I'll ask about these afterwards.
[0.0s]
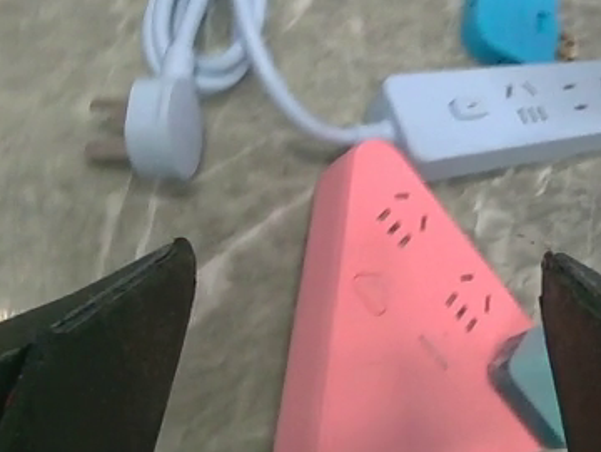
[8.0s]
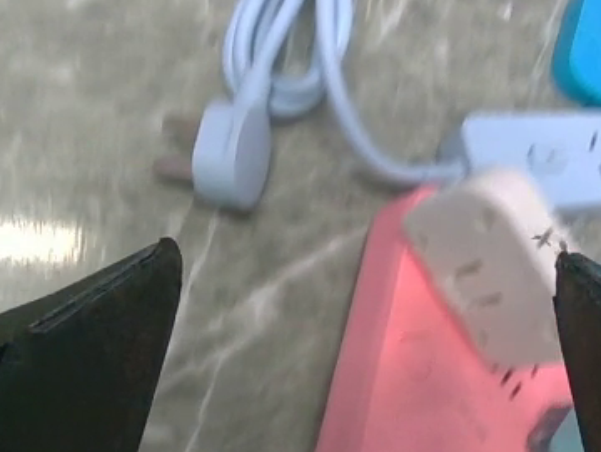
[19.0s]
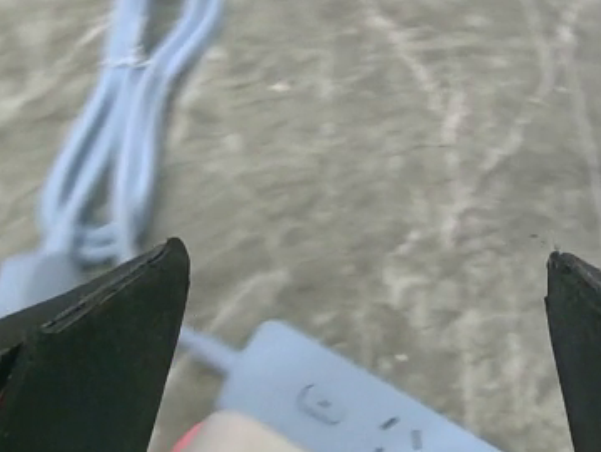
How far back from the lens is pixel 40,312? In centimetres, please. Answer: 11.0 cm
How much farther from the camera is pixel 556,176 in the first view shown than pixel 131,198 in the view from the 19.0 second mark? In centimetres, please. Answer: 5.7 cm
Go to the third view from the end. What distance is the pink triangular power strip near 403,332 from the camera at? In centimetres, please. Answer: 23.4 cm
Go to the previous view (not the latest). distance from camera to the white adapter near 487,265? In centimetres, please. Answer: 20.2 cm
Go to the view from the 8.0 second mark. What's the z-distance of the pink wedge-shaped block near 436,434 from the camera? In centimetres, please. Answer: 22.3 cm
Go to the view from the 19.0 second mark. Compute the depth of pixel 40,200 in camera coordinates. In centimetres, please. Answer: 28.8 cm
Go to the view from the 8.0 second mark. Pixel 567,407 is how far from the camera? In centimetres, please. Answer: 24.2 cm
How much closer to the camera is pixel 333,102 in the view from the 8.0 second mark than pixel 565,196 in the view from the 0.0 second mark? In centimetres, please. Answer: 9.8 cm
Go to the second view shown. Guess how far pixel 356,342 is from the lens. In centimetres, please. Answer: 23.4 cm
